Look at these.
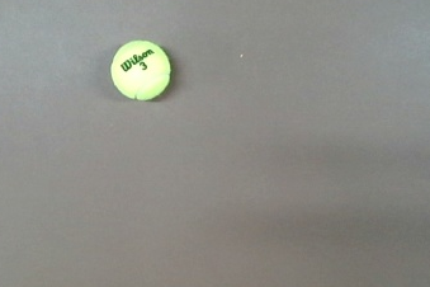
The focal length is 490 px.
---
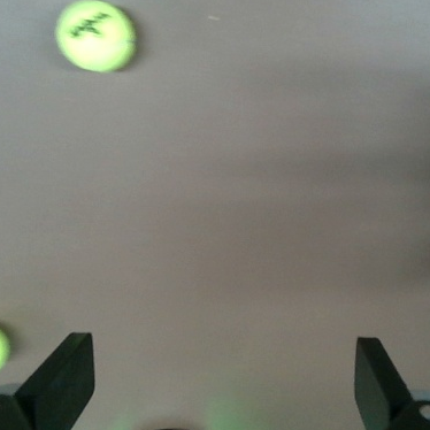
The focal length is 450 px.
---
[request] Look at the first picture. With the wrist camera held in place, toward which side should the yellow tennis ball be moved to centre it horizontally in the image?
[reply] right
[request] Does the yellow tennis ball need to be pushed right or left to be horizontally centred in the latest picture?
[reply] right
